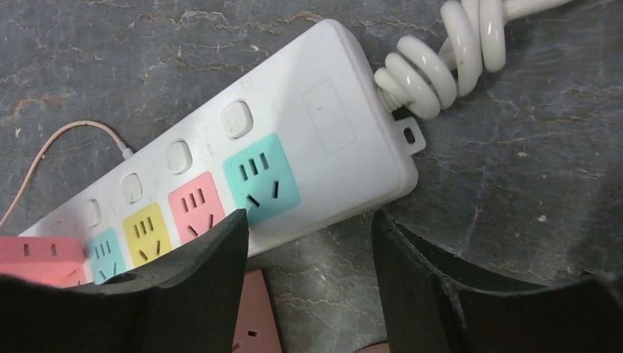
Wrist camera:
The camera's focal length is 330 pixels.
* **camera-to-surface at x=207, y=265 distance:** 0.089 m
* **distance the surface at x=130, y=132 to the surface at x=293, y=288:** 0.160 m
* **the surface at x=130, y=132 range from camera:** 0.236 m
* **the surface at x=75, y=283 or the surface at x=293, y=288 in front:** the surface at x=293, y=288
